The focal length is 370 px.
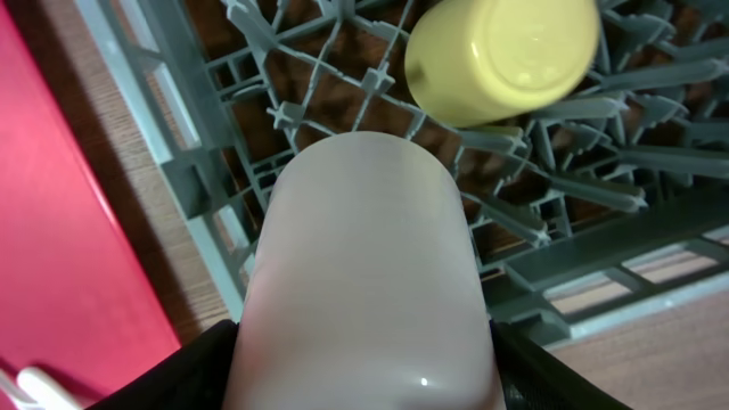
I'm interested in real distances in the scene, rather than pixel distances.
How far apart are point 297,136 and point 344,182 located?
0.172 m

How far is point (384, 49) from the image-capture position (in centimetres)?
25.9

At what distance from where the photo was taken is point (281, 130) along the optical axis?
262 millimetres

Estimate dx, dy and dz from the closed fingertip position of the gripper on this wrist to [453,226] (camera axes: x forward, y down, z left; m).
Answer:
(0.005, -0.029, -0.025)

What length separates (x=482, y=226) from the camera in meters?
0.286

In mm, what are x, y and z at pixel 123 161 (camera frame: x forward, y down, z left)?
(273, -32, 177)

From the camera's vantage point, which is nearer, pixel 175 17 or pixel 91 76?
pixel 175 17

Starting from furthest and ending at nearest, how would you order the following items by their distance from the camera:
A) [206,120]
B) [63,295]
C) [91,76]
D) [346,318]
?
[63,295] > [91,76] > [206,120] > [346,318]

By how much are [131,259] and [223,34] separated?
18.3 centimetres

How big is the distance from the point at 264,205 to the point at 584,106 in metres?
0.205

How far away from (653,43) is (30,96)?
43.7 cm

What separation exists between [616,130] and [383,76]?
19.1cm

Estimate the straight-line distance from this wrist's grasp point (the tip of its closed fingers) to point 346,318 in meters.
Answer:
0.027

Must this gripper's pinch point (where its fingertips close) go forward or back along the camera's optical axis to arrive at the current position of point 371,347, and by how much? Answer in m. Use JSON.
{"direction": "back", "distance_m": 0.028}

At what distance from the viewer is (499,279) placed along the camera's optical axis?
0.278 m

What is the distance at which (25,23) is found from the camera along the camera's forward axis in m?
0.250

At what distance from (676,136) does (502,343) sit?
0.281m

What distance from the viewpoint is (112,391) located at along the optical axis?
31.3cm

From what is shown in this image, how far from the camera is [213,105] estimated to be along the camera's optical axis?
9.25 inches

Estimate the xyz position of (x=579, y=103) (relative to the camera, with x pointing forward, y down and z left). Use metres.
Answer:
(0.201, -0.055, -0.119)

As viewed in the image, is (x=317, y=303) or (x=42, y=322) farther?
(x=42, y=322)

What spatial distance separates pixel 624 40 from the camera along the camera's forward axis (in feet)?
0.812

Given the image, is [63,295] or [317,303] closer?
[317,303]

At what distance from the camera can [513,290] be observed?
25.1 cm

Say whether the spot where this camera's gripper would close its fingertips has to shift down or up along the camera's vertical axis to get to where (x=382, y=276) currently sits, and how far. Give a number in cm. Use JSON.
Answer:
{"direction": "up", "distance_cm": 2.0}

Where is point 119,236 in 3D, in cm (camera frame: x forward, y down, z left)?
(28.2, 2.5, 18.6)

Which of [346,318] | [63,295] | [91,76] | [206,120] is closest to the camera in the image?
[346,318]
